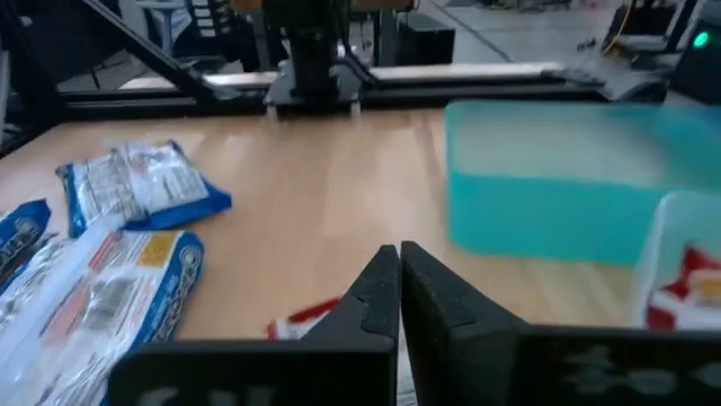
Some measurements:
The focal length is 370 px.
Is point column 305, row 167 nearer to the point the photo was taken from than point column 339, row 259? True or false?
false

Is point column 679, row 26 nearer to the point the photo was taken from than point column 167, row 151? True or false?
false

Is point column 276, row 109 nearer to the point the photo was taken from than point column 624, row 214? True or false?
false

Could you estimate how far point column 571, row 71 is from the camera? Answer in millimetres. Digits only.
494

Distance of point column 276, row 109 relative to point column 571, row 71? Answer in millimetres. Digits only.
400

